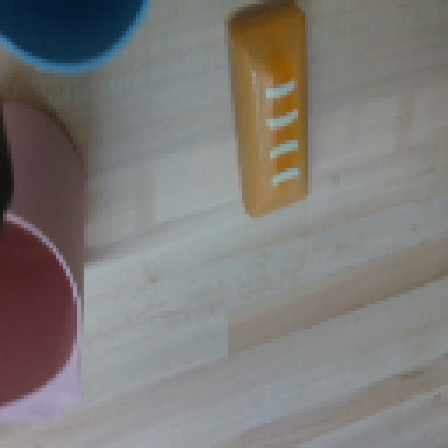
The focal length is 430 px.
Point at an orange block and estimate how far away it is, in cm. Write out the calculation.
Pixel: (267, 43)
Edges: (235, 111), (304, 105)
Size in pixels = sqrt((304 - 235)**2 + (111 - 105)**2) = 69 px
Actual size ~ 4.7 cm
Distance from the camera = focal length * actual size / size in pixels = 430 * 4.7 / 69 = 29.3 cm
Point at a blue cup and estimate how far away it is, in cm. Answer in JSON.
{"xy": [57, 36], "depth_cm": 19.8}
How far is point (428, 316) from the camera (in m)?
0.435
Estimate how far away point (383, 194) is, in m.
0.367
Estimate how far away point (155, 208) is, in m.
0.313
